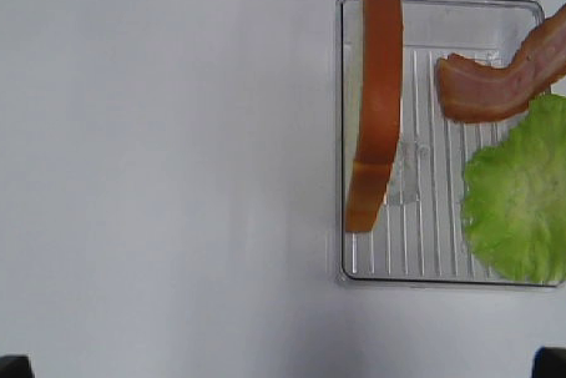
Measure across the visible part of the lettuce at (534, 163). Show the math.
Physical size ≈ 11.5 cm
Edges: (526, 280), (539, 96)
Apparent size = √((539 - 526)² + (280 - 96)²) = 184 px
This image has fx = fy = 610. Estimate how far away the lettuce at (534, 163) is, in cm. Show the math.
Distance = focal length × physical size / apparent size = 610 × 11.5 / 184 = 38.1 cm
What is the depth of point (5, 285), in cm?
38.3
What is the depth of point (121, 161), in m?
0.408
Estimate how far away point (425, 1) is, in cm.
40.0
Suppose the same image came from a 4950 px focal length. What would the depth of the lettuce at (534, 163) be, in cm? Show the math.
Distance = focal length × physical size / apparent size = 4950 × 11.5 / 184 = 309.4 cm
